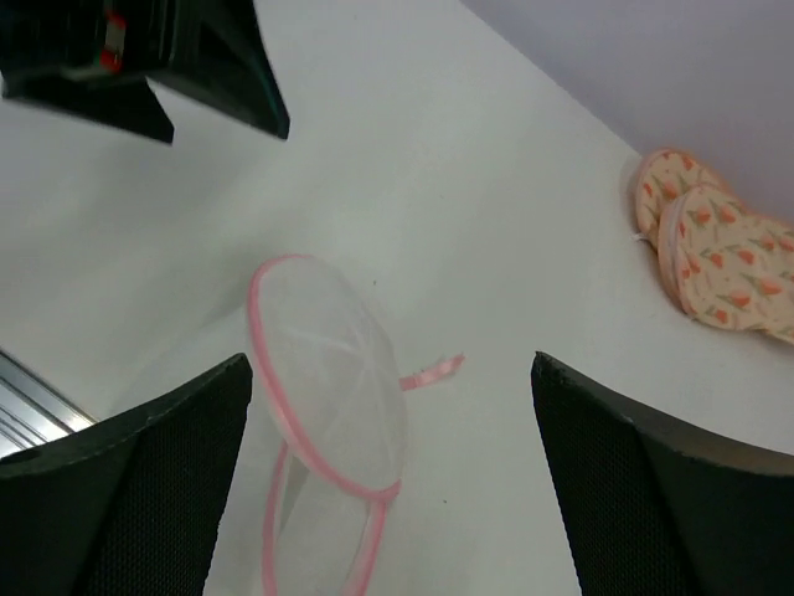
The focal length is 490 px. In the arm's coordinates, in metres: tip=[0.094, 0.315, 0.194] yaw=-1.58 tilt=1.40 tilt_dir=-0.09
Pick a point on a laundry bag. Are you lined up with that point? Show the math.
Laundry bag: pixel (304, 528)
Spot straight below the gripper: (249, 470)
Error right in the picture: about 0.038 m
Error up in the picture: about -0.032 m
Picture right, in the arm's axes = (cos(yaw), sin(yaw)) = (cos(-1.58), sin(-1.58)) = (-0.009, -1.000)
Picture up, in the arm's axes = (-sin(yaw), cos(yaw)) = (1.000, -0.009)
Move = error right * picture right + error up * picture up = 0.038 * (-0.009, -1.000) + (-0.032) * (1.000, -0.009) = (-0.032, -0.038) m
Target = tip + move = (0.094, 0.315) + (-0.032, -0.038) = (0.062, 0.277) m
Length of the move = sqrt((-0.032)^2 + (-0.038)^2) = 0.050 m
Lined up (within 0.02 m)? 0.050 >= 0.02, so no
